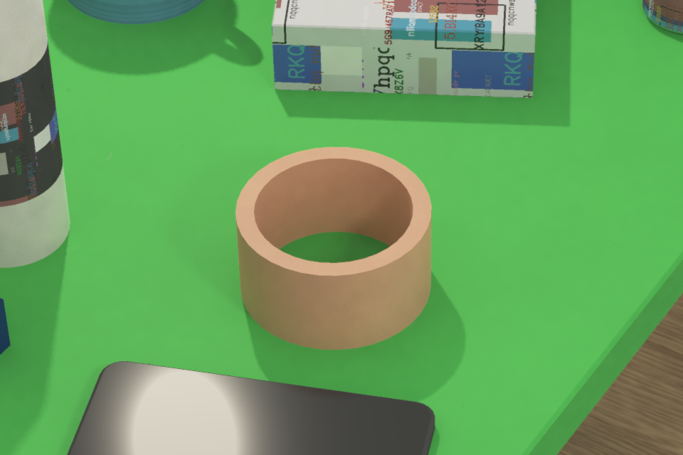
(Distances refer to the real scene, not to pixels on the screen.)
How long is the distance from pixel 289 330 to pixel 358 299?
40 millimetres

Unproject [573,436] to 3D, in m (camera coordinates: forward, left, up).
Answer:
(2.305, -0.220, -0.198)

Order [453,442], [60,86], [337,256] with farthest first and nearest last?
1. [60,86]
2. [337,256]
3. [453,442]

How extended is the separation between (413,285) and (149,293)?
0.435 feet

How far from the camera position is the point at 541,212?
123.1 centimetres

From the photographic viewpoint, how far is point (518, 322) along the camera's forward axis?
3.841ft

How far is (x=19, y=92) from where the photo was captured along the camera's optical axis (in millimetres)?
1141

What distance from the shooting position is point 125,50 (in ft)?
4.389

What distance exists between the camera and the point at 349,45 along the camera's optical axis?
1285 millimetres

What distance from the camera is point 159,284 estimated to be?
1.196 m

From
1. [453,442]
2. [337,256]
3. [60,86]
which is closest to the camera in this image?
[453,442]

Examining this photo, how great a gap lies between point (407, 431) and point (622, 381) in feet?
4.185

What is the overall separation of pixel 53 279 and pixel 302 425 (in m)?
0.166

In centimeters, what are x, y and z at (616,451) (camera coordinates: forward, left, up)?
(228.9, -25.8, -21.0)

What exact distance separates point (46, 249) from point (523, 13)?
282mm

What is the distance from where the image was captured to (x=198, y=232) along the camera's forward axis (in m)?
1.224

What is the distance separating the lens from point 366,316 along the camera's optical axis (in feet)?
3.766

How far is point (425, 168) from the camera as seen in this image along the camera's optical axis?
1258 millimetres

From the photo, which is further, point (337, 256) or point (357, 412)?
point (337, 256)

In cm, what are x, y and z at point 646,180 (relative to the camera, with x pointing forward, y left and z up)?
(124.7, -15.6, 2.4)

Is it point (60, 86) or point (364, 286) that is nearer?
point (364, 286)

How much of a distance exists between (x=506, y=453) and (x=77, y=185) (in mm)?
285

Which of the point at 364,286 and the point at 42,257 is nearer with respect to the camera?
the point at 364,286
